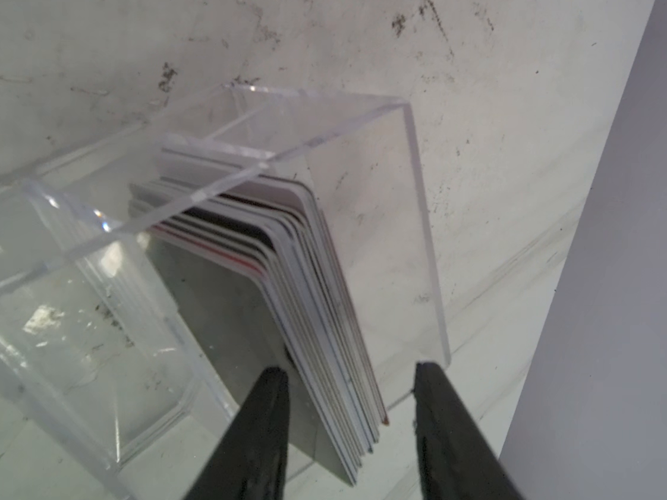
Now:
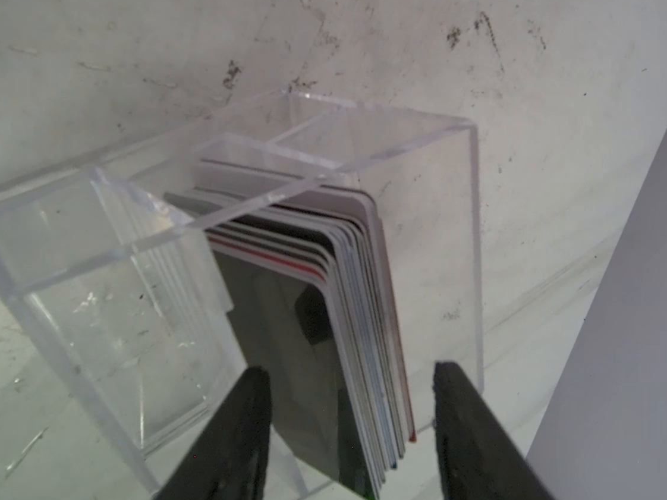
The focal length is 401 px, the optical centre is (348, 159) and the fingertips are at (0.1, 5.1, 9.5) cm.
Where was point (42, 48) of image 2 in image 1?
out of view
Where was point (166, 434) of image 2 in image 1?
[136, 445]
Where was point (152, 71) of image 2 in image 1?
[80, 79]
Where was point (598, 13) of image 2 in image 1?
out of view
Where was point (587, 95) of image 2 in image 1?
[539, 73]
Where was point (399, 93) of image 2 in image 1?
[347, 83]
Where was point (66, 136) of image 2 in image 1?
out of view
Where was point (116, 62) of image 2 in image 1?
[38, 72]
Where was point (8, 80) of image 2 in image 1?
out of view
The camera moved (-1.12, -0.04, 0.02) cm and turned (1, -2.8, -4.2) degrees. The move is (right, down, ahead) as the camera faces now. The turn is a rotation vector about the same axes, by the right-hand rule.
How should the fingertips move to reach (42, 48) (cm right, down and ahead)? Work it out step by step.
In image 1: out of view, so can't triangulate
Estimated depth ≈ 10.0 cm
Right of the camera ≈ -7.6 cm
Down from the camera ≈ -2.6 cm
Offset = (right, down, depth) − fingertips = (-7.6, -2.6, 10.0) − (0.1, 5.1, 9.5) = (-7.7, -7.7, 0.5) cm
Between the fingers? no
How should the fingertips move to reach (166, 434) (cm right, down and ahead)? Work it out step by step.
In image 1: (136, 445)
Lens distortion: small
Without the rotation = (136, 445) rotated by (-1, 2.8, 4.2) degrees = (138, 433)
Parallax in x = 138 − 166 = -28 px
Pixels from centre = 138 − 348 = -210 px
Depth = (focal length × move right − pixels from centre × move ahead) ÷ parallax = (401 × (-1.12) − (-210) × 0.02) ÷ (-28) = (-449.12 − (-4.2)) ÷ (-28) = -444.92 ÷ (-28) = 15.9 cm
Right of the camera ≈ -7.2 cm
Down from the camera ≈ 10.2 cm
Offset = (right, down, depth) − fingertips = (-7.2, 10.2, 15.9) − (0.1, 5.1, 9.5) = (-7.3, 5.1, 6.4) cm
Between the fingers? no
